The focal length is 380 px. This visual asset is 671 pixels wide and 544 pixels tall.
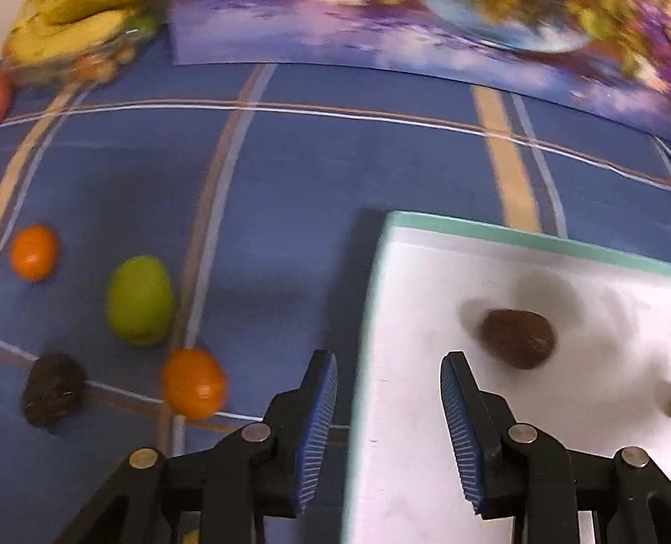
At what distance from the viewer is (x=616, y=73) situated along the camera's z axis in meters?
0.267

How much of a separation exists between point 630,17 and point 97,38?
50.5 cm

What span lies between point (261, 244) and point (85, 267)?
128 mm

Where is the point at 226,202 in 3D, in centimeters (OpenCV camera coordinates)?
(-7.3, -4.5, 24.3)

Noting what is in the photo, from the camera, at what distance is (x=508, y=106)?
0.301 m

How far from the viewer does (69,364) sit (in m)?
0.178

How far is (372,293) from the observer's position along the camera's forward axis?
191 millimetres

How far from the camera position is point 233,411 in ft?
0.630

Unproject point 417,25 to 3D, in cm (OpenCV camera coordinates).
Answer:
(6.5, -21.2, 27.3)

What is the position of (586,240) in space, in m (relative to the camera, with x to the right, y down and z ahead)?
(0.183, -0.022, 0.237)

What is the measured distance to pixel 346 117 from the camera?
11.04 inches

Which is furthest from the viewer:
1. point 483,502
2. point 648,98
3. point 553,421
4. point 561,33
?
point 648,98

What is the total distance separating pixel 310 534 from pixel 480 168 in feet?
0.864

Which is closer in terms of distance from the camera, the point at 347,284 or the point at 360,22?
the point at 347,284

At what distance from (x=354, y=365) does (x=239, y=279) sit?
0.084 meters

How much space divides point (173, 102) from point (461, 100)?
0.253 metres

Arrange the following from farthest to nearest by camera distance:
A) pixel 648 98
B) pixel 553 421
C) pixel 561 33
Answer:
pixel 648 98, pixel 561 33, pixel 553 421

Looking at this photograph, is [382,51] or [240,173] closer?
[240,173]

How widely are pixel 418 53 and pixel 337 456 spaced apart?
0.319 m

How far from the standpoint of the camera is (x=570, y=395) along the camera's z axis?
0.193 meters

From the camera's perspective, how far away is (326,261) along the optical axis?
0.749 feet

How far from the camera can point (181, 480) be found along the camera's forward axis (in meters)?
0.070

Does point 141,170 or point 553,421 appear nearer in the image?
point 553,421
